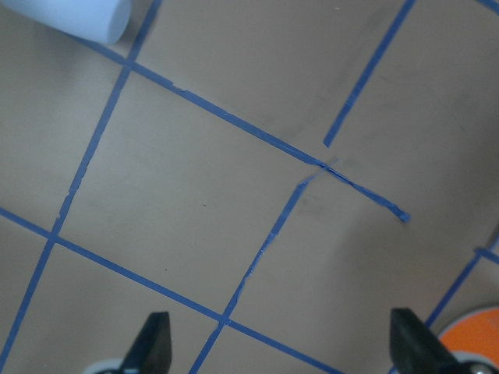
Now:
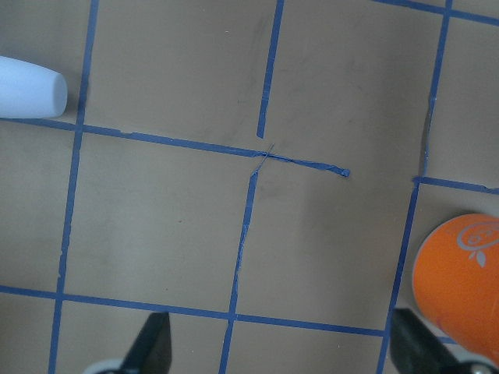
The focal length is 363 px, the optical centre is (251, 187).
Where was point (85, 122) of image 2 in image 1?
[137, 60]
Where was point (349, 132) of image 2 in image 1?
[428, 174]
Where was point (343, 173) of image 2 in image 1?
[402, 216]
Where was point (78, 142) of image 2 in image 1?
[123, 79]
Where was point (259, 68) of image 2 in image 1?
[355, 65]
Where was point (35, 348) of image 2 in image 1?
[13, 279]
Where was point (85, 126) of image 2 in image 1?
[136, 64]
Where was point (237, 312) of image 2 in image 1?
[231, 317]
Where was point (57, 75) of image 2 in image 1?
out of view
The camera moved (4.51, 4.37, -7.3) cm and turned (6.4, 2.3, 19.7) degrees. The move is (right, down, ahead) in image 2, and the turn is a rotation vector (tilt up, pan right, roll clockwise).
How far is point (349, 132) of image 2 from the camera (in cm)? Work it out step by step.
In image 1: (428, 174)
Lens distortion: small
Without the rotation = (428, 174) rotated by (-6.4, -2.3, -19.7) degrees = (402, 159)
Parallax in x = 402 - 349 = 53 px
Pixels from centre = 402 - 251 = 151 px
Depth = (focal length * move right - pixels from centre * move ahead) / parallax = (363 * 4.51 - 151 * (-7.3)) / 53 = (1637.13 - (-1102.3)) / 53 = 2739.43 / 53 = 51.7 cm
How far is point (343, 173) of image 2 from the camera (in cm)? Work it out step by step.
In image 1: (402, 216)
Lens distortion: small
Without the rotation = (402, 216) rotated by (-6.4, -2.3, -19.7) degrees = (394, 206)
Parallax in x = 394 - 343 = 51 px
Pixels from centre = 394 - 251 = 143 px
Depth = (focal length * move right - pixels from centre * move ahead) / parallax = (363 * 4.51 - 143 * (-7.3)) / 51 = (1637.13 - (-1043.9)) / 51 = 2681.03 / 51 = 52.6 cm
